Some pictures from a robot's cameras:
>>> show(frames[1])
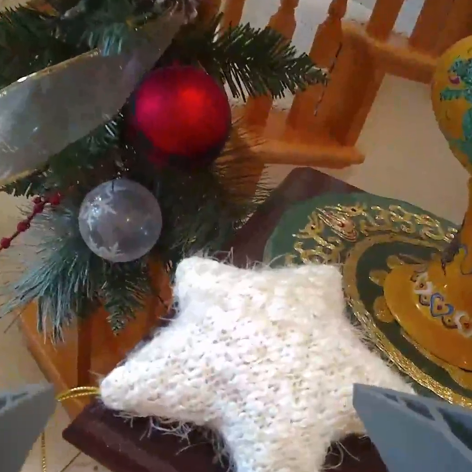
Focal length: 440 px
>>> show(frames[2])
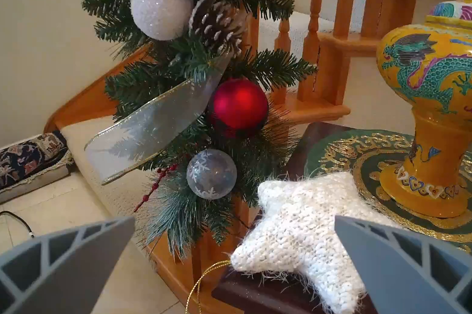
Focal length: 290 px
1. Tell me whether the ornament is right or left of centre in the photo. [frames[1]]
left
